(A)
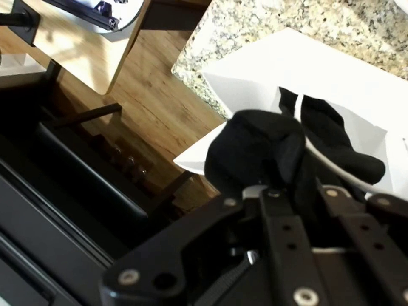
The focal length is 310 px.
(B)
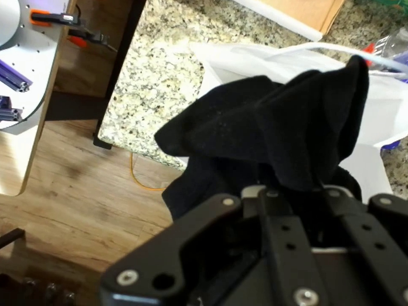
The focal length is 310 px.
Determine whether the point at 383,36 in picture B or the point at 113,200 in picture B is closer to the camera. point at 383,36 in picture B
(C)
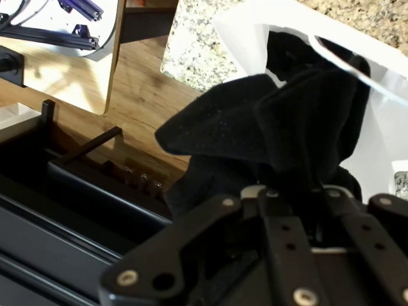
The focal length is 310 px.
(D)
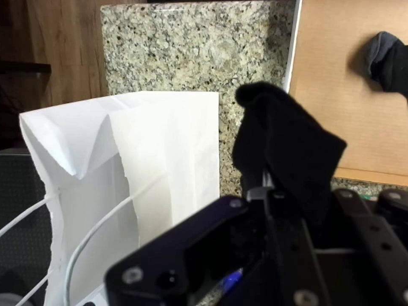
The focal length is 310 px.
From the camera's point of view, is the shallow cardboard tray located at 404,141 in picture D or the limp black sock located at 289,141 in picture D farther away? shallow cardboard tray
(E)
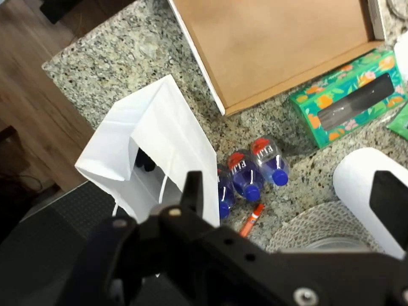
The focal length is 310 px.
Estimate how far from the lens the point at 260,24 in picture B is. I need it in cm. 57.3
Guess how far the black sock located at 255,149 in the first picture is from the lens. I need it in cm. 14.5
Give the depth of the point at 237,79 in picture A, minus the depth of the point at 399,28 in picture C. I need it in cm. -24.9
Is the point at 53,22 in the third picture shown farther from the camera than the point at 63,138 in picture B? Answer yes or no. No.
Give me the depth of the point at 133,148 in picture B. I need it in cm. 60.9
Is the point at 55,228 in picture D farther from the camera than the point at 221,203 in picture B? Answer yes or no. Yes.
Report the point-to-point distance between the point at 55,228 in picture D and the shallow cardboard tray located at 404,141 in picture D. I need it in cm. 55.4
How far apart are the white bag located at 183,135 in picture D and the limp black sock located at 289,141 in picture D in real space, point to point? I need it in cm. 29.1
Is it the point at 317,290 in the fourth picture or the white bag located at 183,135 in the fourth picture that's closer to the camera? point at 317,290 in the fourth picture
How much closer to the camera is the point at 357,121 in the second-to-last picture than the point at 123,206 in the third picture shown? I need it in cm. 79.6
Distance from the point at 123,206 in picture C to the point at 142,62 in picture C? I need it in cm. 72.3
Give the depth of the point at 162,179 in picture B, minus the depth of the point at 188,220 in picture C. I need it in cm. 139.3
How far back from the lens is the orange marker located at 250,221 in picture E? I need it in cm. 73.0
